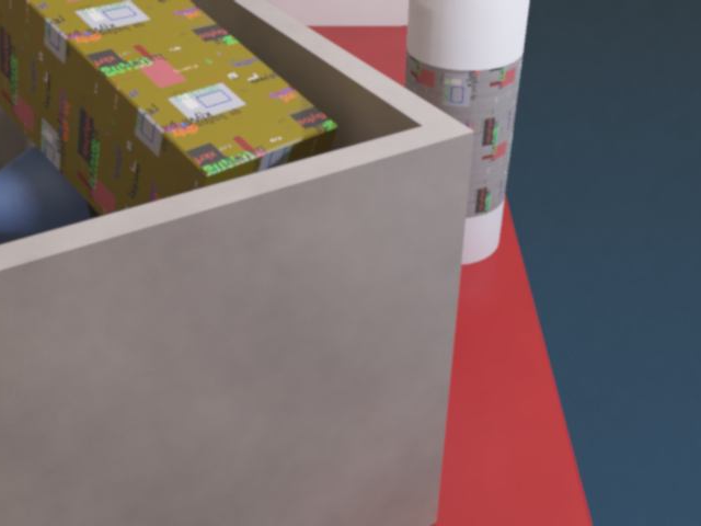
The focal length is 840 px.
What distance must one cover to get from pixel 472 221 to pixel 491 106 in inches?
3.44

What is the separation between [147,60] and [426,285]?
0.470 ft

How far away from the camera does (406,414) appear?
370mm

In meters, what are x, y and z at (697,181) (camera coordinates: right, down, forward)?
(0.822, -0.194, 2.031)

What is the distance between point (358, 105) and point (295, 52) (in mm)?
56

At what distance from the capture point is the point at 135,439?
11.55 inches

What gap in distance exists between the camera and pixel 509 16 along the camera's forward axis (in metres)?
0.518

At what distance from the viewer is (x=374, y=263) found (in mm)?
311

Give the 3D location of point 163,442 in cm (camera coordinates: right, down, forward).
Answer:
(-6.8, 6.5, 30.1)

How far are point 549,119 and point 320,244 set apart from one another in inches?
83.40

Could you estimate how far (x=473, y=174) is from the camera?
1.885 ft

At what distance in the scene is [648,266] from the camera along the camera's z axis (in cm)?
174.7

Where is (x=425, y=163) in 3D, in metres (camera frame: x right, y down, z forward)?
(0.026, -0.035, 0.299)

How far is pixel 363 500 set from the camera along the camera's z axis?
1.267 ft

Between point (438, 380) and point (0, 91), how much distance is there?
0.243m

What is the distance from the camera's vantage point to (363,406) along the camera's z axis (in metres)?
0.351

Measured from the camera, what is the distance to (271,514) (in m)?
0.356

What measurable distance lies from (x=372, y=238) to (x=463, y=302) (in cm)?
28.8
